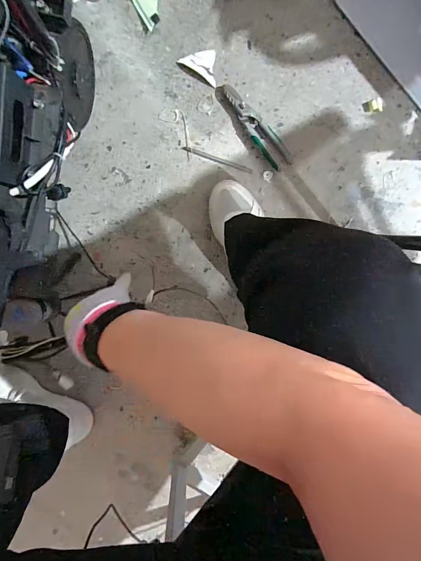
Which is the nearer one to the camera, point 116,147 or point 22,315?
point 22,315

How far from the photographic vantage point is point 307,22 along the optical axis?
2.046 feet

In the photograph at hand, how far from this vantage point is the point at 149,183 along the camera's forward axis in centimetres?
65.7

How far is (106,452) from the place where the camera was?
2.385ft

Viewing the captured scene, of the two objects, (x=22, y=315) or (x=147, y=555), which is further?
(x=22, y=315)

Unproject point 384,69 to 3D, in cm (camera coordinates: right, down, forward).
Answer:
(34.4, -41.7, 64.3)

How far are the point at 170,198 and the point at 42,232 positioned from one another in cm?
26.2

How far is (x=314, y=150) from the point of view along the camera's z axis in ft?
2.181

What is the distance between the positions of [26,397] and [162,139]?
0.571 meters

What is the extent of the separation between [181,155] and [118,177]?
0.134 m

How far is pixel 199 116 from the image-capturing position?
25.31 inches

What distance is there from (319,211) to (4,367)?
71.2 cm

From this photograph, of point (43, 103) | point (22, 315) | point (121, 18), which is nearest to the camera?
point (43, 103)

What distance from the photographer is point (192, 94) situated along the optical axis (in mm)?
635

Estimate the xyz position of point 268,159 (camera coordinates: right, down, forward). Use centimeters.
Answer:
(11.6, -24.2, 65.3)

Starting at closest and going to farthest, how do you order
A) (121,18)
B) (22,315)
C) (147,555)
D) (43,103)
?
1. (147,555)
2. (43,103)
3. (22,315)
4. (121,18)

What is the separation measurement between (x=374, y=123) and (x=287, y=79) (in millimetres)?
198

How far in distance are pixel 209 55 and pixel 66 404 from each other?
0.755 metres

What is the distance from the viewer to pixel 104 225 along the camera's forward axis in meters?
0.658

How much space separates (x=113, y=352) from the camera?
0.889 ft

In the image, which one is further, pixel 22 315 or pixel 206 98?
pixel 206 98

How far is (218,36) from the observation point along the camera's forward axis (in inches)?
24.40

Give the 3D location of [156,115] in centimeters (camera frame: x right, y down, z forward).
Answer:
(-10.6, -32.3, 63.7)
